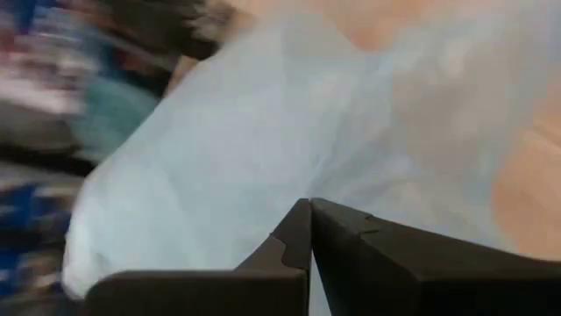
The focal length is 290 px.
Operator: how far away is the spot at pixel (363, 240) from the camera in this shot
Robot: 6.4 centimetres
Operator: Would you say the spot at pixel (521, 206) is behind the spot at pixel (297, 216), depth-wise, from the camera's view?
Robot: yes
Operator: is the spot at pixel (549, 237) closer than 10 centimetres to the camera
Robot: no
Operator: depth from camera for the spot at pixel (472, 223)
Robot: 21.8 centimetres
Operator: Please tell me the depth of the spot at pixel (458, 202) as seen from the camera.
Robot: 22.8 centimetres
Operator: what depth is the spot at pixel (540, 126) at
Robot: 20.9 centimetres
